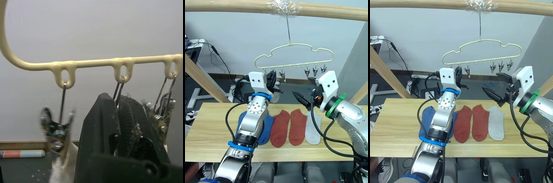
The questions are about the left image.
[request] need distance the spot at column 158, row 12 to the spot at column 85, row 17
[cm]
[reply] 29.8 cm.
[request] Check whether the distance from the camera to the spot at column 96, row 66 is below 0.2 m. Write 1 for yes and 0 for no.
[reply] 1
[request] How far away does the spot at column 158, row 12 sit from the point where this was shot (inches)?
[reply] 23.0 in.
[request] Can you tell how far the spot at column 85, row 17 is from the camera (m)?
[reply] 0.563 m.
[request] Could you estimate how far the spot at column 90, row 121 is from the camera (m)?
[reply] 0.074 m.
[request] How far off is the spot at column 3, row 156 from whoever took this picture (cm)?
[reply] 78.3 cm.
